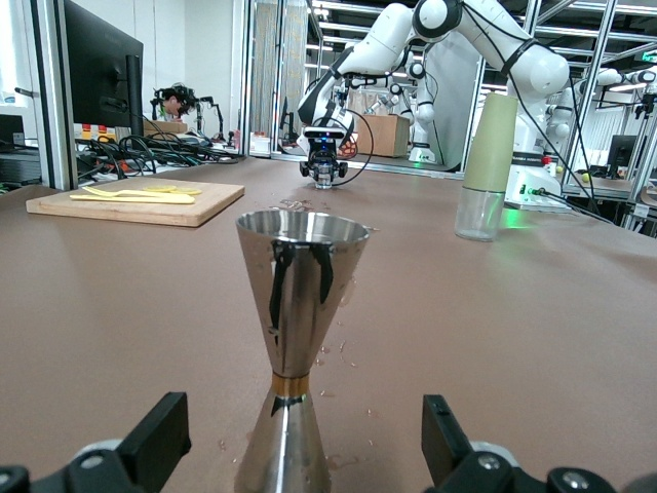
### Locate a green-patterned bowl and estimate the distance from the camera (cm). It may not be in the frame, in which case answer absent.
absent

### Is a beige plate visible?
no

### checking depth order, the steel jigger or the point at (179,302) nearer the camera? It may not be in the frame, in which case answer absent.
steel jigger

